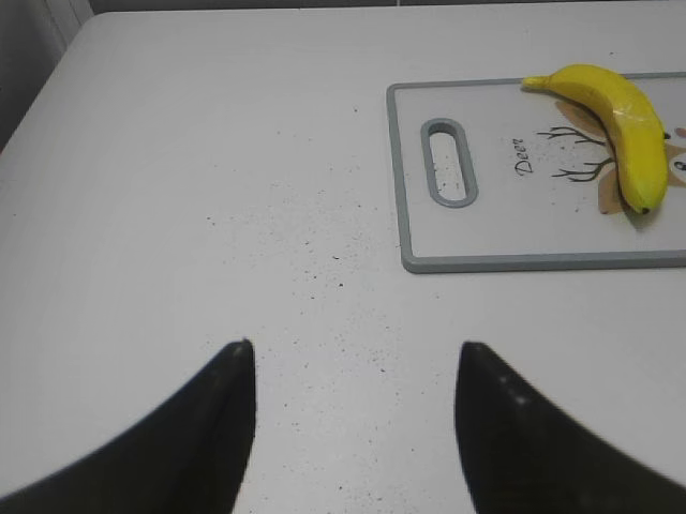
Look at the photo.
1. How far does the hand have to reach forward to get level with the board located at column 504, row 230?
(1) 0.490 m
(2) 0.293 m
(2)
2. How far sideways must you move the gripper to be aligned with the board located at column 504, row 230?
(1) left by 0.120 m
(2) right by 0.120 m
(2)
